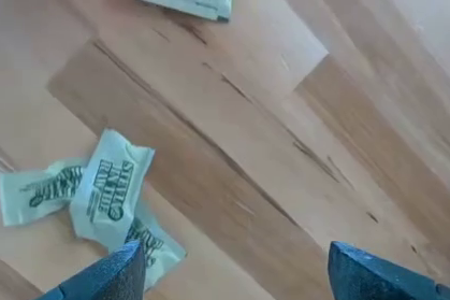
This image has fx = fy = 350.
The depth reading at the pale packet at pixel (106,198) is 191 mm.
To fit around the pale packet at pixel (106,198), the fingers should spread 32 mm.
